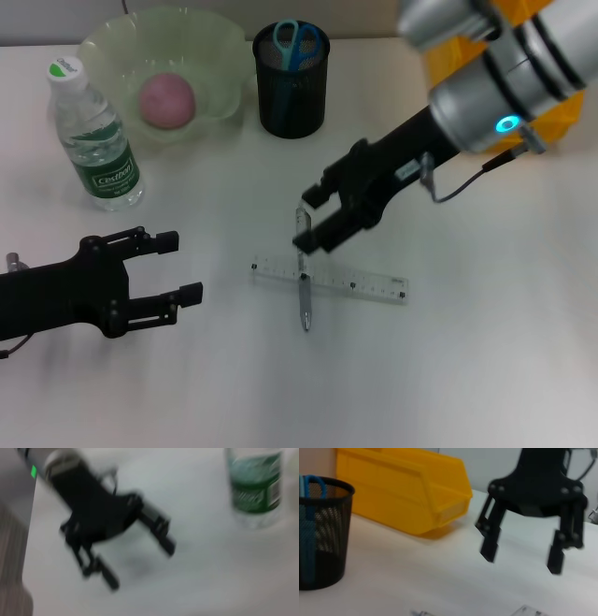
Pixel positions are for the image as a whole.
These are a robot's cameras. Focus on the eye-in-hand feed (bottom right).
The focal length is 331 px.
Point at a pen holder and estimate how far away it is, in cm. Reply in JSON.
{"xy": [313, 540], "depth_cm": 34.1}
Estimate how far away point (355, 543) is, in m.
0.473
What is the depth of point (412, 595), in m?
0.377
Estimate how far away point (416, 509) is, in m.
0.514
